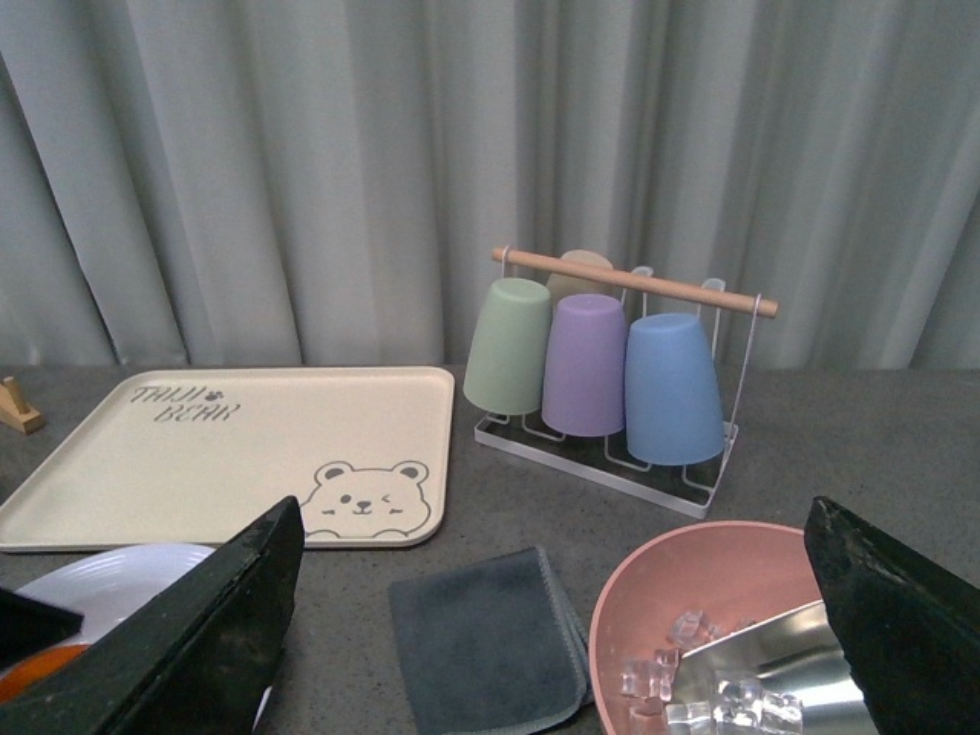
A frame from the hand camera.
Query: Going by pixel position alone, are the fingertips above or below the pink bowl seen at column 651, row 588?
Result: above
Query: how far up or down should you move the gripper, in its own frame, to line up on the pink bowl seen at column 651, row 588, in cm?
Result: 23.1 down
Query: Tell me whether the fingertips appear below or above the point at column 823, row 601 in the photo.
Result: above
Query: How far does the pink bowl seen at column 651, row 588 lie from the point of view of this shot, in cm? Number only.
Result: 37.4
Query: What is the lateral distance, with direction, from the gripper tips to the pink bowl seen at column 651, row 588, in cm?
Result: 9.0 to the right
